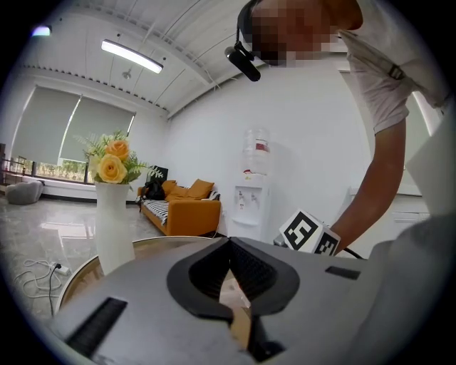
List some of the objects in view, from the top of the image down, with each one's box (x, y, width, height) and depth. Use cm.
1. white water dispenser: [230, 174, 40, 67], 86.9 cm
2. orange pillow: [187, 179, 27, 20], 146.8 cm
3. orange pillow: [162, 180, 15, 17], 207.7 cm
4. black bag: [142, 180, 23, 20], 161.0 cm
5. orange pillow: [165, 185, 23, 17], 172.7 cm
6. orange sofa: [141, 200, 80, 36], 99.2 cm

